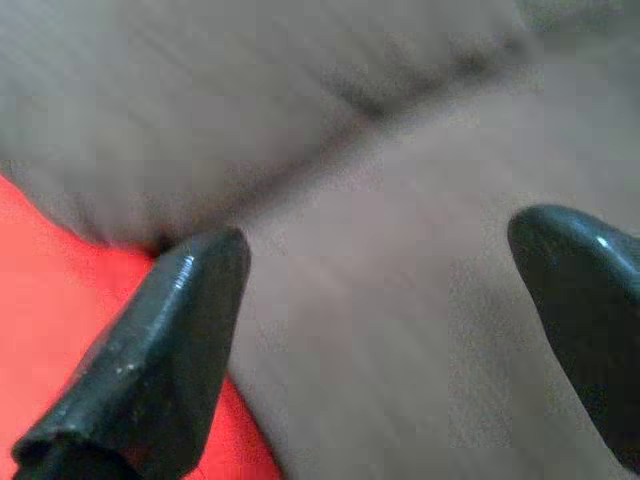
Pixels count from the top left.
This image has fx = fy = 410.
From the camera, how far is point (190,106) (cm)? approximately 15.3 cm
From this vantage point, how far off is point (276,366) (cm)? approximately 15.0 cm
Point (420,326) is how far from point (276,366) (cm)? approximately 5.5 cm
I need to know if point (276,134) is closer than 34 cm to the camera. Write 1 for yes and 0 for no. 1
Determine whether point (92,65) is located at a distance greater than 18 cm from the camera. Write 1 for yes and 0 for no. 0
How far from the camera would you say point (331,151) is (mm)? approximately 194 mm
